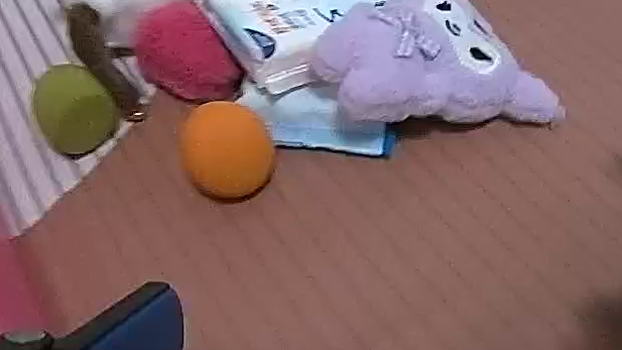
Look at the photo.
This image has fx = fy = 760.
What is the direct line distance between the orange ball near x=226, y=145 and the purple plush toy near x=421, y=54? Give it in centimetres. That's roughly 9.2 centimetres.
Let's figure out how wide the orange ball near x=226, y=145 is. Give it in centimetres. Roughly 4.0 centimetres.
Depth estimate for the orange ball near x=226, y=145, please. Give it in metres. Somewhere near 0.312 metres.
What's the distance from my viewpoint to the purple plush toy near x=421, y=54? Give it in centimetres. It's 32.2 centimetres away.
